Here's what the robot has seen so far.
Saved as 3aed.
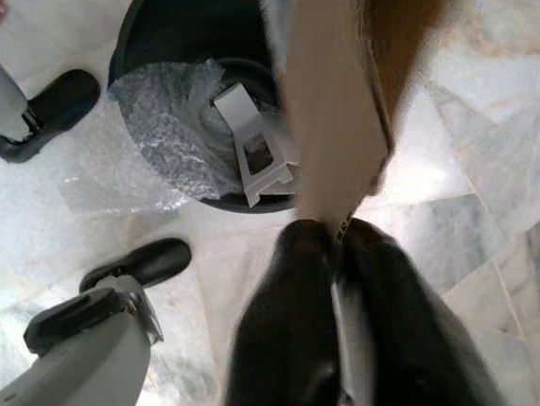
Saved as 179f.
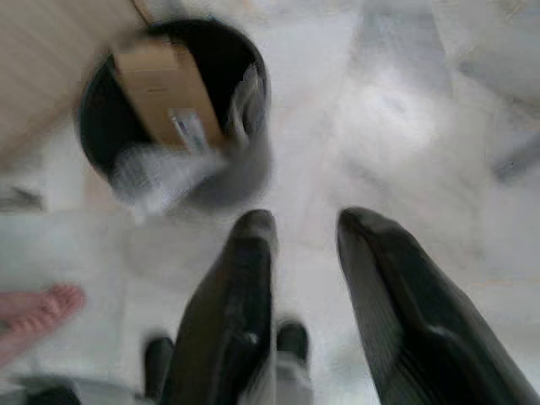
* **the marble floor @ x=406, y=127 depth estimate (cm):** 69
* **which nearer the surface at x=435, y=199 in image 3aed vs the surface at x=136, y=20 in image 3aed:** surface at x=136, y=20 in image 3aed
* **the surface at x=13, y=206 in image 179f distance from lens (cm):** 80
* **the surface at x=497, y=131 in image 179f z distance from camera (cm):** 67
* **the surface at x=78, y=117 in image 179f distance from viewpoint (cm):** 46
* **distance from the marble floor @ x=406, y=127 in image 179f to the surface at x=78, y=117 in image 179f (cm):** 58
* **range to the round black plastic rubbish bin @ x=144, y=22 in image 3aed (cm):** 43
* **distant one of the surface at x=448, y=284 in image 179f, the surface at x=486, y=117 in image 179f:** surface at x=486, y=117 in image 179f
